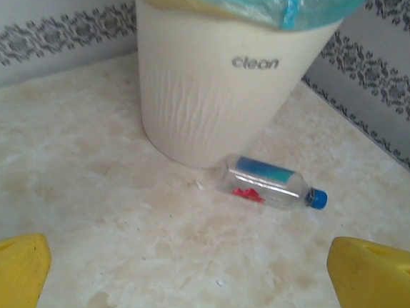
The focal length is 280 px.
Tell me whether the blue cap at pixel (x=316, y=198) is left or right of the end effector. The lateral correction needed for the blue cap at pixel (x=316, y=198) is to the right.
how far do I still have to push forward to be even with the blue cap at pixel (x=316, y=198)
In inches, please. To be level with the blue cap at pixel (x=316, y=198), the gripper must still advance 11.0 inches.
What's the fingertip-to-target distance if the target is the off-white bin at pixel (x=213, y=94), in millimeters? The distance separating the off-white bin at pixel (x=213, y=94) from the fingertips is 248 millimeters.
